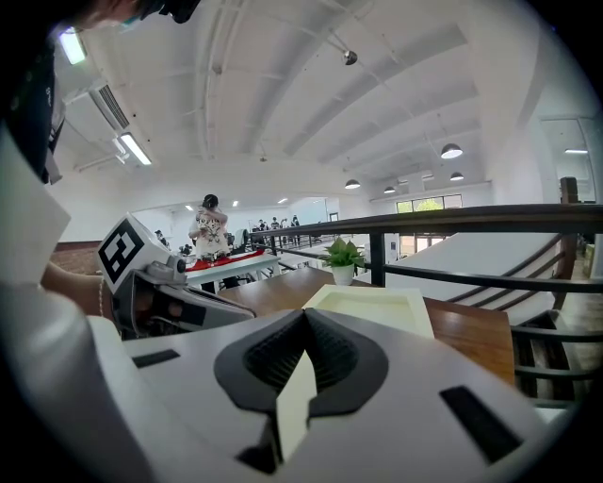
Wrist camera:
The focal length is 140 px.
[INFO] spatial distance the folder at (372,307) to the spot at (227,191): 453 cm
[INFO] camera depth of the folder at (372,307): 39 cm
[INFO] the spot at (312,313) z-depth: 10 cm
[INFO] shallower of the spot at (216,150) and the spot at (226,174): the spot at (216,150)
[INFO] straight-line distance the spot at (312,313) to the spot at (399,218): 53 cm
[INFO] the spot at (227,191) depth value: 380 cm
